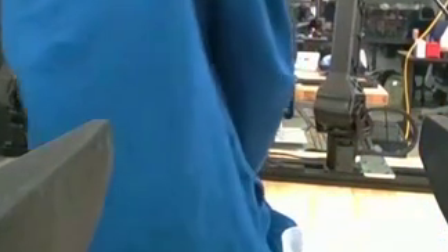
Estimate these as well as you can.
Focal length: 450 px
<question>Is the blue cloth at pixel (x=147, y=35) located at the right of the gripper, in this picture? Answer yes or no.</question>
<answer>No</answer>
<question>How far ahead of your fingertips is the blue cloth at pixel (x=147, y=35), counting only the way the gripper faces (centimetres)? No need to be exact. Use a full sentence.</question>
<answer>Ignoring sideways offset, the blue cloth at pixel (x=147, y=35) is ahead of the fingertips along the approach axis by 6 centimetres.</answer>
